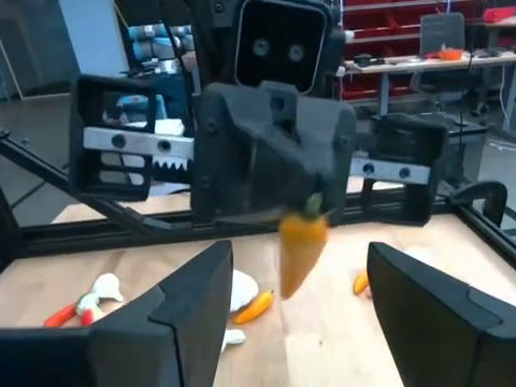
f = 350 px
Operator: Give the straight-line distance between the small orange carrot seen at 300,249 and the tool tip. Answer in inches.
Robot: about 0.1 inches
